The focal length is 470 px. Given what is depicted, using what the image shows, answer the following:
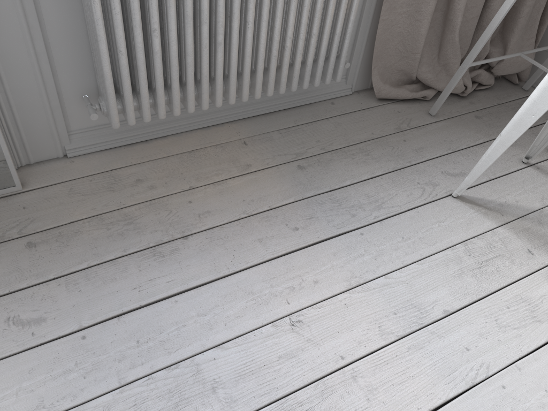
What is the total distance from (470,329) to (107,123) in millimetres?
1241

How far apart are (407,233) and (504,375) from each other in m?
0.46

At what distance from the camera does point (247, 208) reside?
1.44 m

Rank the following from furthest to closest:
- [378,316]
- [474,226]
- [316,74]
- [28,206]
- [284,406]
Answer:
[316,74], [474,226], [28,206], [378,316], [284,406]

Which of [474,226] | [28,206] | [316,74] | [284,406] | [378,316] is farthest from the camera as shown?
[316,74]

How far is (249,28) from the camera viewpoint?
55.2 inches

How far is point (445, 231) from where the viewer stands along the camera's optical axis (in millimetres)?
1460

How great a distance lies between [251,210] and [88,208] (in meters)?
0.48

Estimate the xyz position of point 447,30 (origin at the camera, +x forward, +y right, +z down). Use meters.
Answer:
(1.76, 0.64, -0.64)

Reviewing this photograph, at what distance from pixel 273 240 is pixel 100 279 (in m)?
0.47

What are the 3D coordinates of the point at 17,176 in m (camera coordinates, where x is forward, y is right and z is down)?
(1.37, -0.74, -0.08)

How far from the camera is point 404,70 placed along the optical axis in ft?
6.26

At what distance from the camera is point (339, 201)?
150 cm

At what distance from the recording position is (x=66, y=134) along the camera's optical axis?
148 cm

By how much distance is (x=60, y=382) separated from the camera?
3.36ft

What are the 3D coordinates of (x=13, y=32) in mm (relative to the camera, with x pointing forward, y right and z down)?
(1207, -662, -436)

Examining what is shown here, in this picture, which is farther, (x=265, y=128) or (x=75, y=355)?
(x=265, y=128)

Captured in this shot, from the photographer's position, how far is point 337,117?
6.00ft

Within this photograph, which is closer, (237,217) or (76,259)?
(76,259)

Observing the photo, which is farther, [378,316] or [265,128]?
[265,128]

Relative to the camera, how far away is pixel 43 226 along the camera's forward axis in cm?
131

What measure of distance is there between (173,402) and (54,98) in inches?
36.2

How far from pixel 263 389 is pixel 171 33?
3.10 feet
